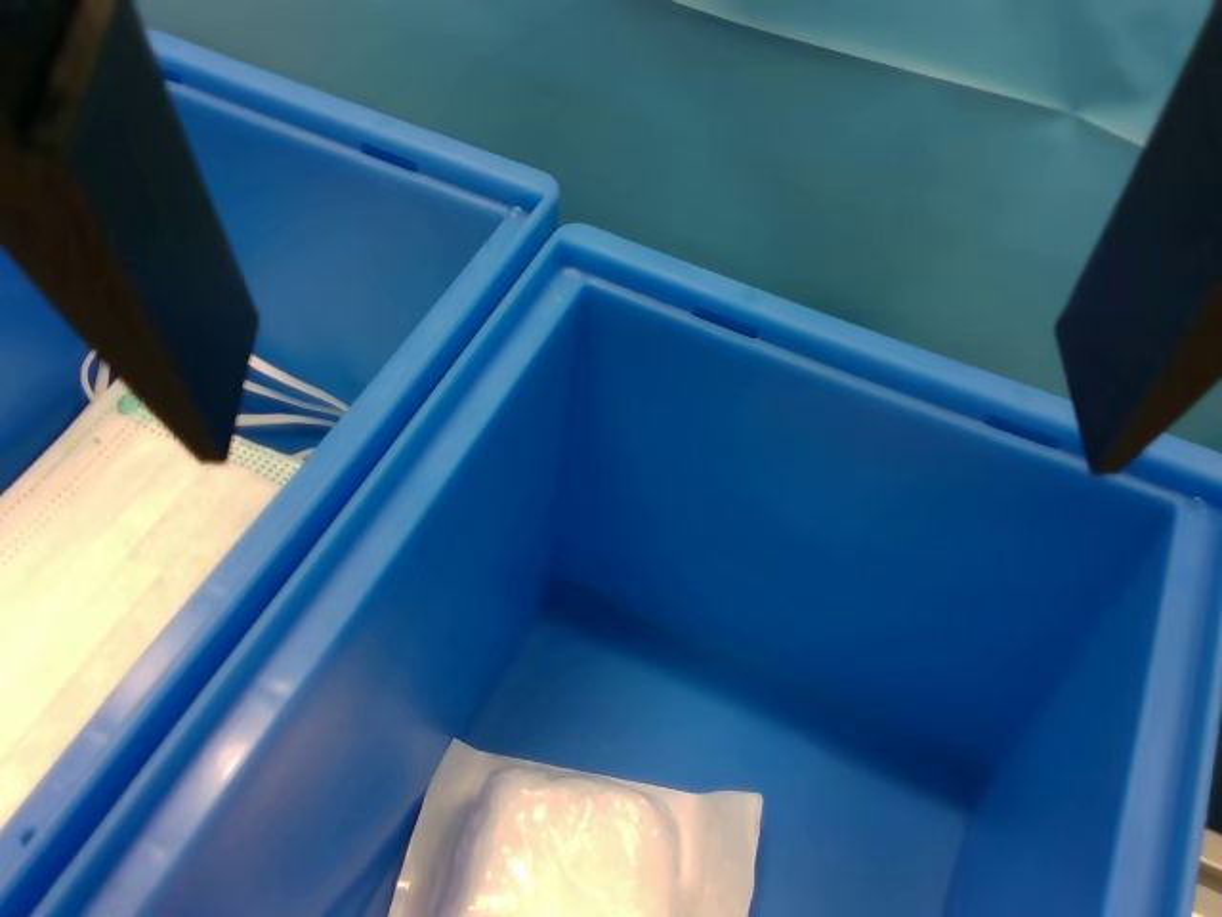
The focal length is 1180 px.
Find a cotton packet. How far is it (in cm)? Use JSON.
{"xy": [516, 839], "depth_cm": 26.6}
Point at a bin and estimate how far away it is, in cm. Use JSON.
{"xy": [697, 535], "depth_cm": 30.0}
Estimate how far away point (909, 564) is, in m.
0.272
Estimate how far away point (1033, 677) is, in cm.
27.8
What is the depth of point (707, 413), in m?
0.265
